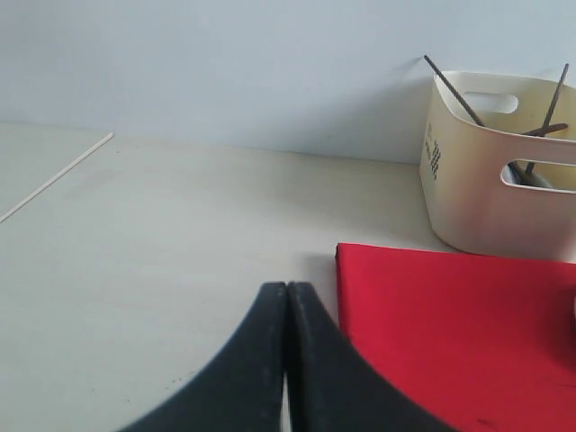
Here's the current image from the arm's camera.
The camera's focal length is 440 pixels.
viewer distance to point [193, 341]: 35.3 centimetres.
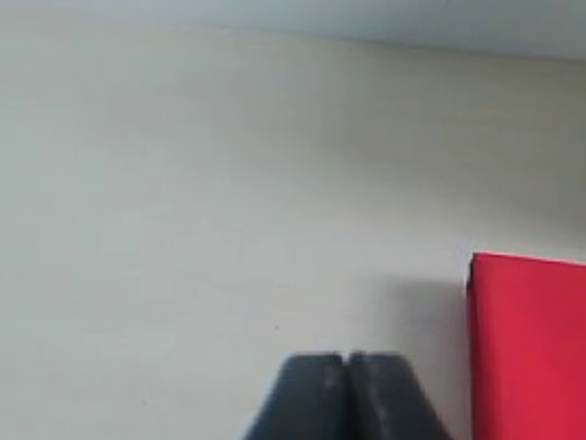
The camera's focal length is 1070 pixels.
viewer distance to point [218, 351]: 42.3 centimetres.
